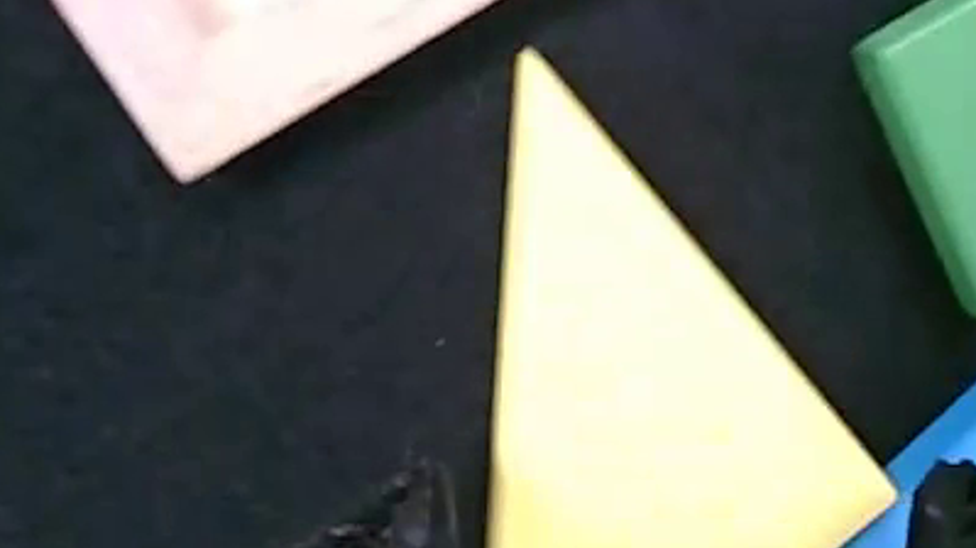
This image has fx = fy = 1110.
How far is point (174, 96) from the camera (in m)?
0.11
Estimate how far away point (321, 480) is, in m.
0.13
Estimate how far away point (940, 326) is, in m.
0.14
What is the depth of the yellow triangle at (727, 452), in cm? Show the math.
True span: about 4.7 cm
Edges: (492, 438), (873, 461)
Span in pixels = sqrt((873 - 492)^2 + (461 - 438)^2) = 382 px
Depth = focal length * true span / span in pixels = 1110 * 4.7 / 382 = 13.7 cm
